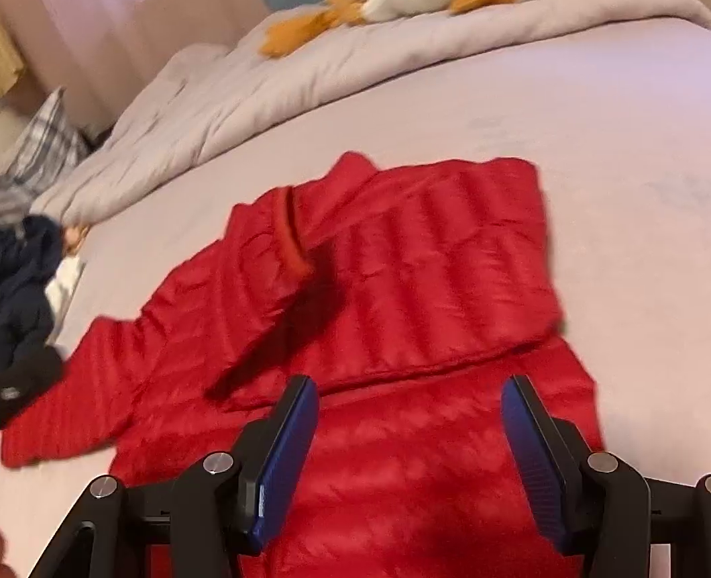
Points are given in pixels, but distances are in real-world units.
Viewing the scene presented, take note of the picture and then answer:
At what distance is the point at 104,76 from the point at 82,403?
1.46m

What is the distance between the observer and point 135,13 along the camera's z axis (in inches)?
43.83

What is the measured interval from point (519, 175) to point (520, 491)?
22.3 centimetres

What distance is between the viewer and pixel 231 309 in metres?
0.28

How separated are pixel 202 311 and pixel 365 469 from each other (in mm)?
257

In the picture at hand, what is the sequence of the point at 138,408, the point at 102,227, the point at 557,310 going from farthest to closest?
1. the point at 102,227
2. the point at 138,408
3. the point at 557,310

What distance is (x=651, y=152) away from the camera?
30.9cm

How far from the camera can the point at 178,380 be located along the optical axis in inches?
14.13

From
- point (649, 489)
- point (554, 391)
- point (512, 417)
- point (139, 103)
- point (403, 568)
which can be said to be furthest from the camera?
point (139, 103)

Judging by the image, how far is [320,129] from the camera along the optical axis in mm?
624

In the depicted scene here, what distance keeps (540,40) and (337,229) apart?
1.668ft

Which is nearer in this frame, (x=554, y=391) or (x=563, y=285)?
(x=554, y=391)

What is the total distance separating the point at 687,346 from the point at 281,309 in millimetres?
264

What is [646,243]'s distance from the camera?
26.0cm

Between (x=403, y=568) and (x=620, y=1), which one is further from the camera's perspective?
(x=620, y=1)

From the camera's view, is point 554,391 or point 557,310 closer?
point 554,391

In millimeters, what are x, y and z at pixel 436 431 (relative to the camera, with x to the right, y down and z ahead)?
(45, 82, 225)

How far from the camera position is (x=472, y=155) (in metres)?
0.42

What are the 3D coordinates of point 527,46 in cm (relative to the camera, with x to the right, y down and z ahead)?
(26.9, -39.9, 55.1)

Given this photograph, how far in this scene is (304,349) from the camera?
0.947ft

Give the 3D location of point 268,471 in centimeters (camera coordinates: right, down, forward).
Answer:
(-1.9, 3.8, 8.1)

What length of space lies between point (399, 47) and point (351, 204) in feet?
1.32

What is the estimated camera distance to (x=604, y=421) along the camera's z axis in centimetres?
20.3
